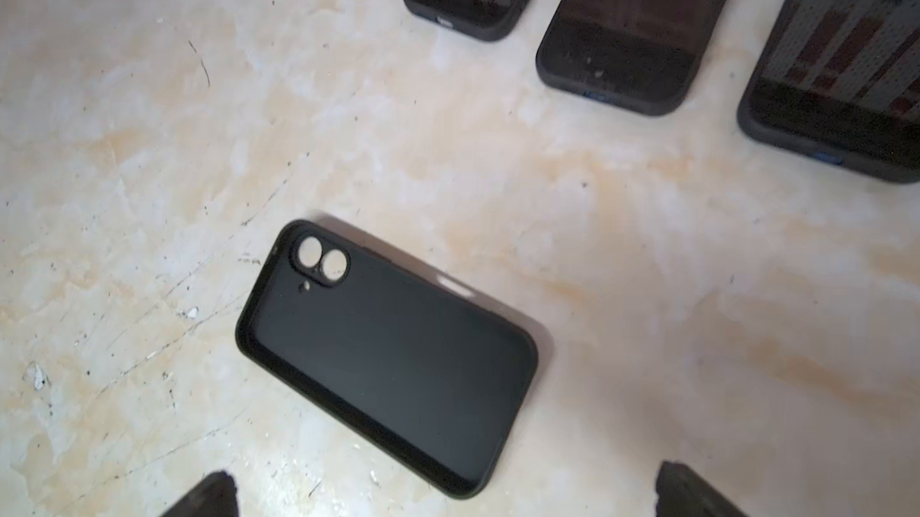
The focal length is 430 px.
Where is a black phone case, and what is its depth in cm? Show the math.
Location: (393, 353)
Opposite edges: (348, 425), (423, 279)
Apparent size = √((423 - 348)² + (425 - 279)²) = 164 px
Physical size ≈ 7.5 cm
Depth = focal length · physical size / apparent size = 430 · 7.5 / 164 = 19.7 cm
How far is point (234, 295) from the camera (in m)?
0.246
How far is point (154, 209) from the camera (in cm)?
27.9
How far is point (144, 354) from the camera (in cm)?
25.3
